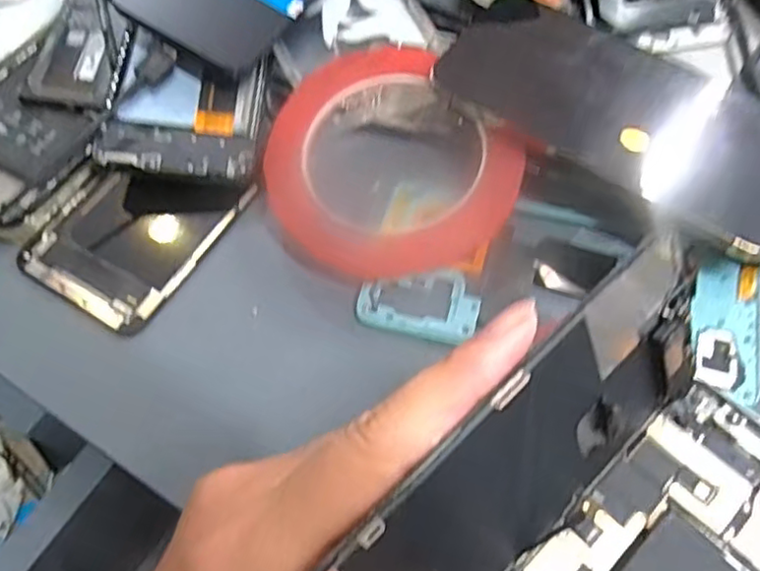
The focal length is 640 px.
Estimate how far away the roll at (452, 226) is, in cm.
28.1
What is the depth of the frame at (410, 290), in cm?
27.0
